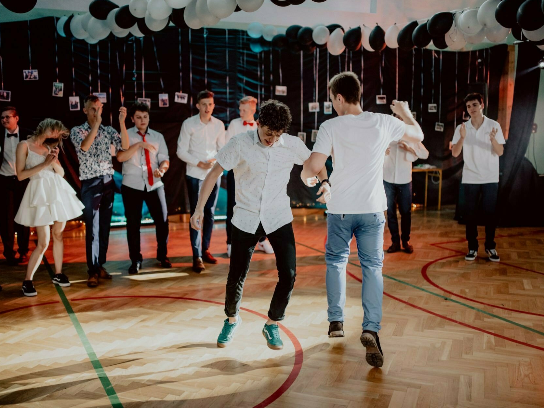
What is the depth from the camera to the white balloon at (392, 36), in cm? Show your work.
Edge pixels: (394, 23), (392, 48)
True span parallel to the image plane ≈ 32.8 cm
Span in the image = √((394 − 392)² + (48 − 23)²) = 25 px
Focal length ≈ 500 px
Depth = focal length × true span ÷ span in the image = 500 × 32.8 ÷ 25 = 656.0 cm
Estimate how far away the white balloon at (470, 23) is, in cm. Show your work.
Edge pixels: (470, 9), (470, 35)
True span parallel to the image plane ≈ 28.8 cm
Span in the image = 35 − 9 = 26 px
Depth = focal length × true span ÷ span in the image = 500 × 28.8 ÷ 26 = 553.8 cm
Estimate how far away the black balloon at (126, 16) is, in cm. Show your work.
Edge pixels: (119, 8), (131, 26)
True span parallel to the image plane ≈ 24.6 cm
Span in the image = √((131 − 119)² + (26 − 8)²) = 22 px
Depth = focal length × true span ÷ span in the image = 500 × 24.6 ÷ 22 = 559.1 cm
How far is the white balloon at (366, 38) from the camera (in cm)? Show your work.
Edge pixels: (365, 25), (368, 51)
True span parallel to the image plane ≈ 35.0 cm
Span in the image = √((368 − 365)² + (51 − 25)²) = 26 px
Depth = focal length × true span ÷ span in the image = 500 × 35.0 ÷ 26 = 673.1 cm
